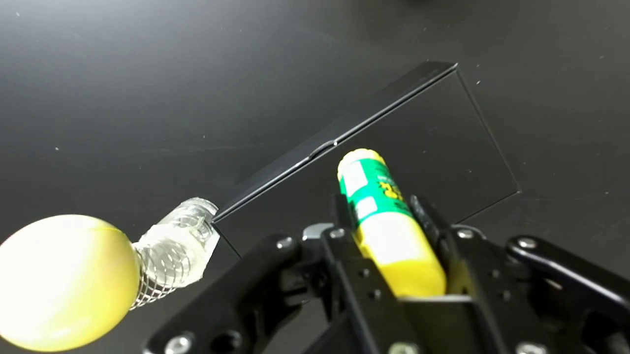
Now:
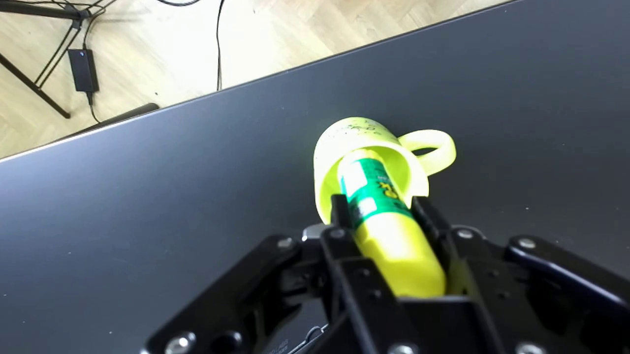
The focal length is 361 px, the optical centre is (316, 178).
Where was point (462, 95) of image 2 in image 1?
out of view
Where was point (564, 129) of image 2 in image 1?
out of view
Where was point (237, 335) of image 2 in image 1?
on the gripper
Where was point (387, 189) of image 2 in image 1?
moved
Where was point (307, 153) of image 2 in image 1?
out of view
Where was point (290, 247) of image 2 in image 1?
on the gripper
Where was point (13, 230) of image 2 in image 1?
out of view
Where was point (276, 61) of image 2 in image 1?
out of view
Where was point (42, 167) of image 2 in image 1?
out of view
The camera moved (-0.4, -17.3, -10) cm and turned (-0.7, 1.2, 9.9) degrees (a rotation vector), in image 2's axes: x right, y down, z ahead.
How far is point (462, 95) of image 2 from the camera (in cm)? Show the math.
Same point in image 1: out of view, so can't triangulate
Depth ≈ 34.3 cm
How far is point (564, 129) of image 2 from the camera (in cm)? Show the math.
Same point in image 1: out of view, so can't triangulate
Depth ≈ 35.8 cm
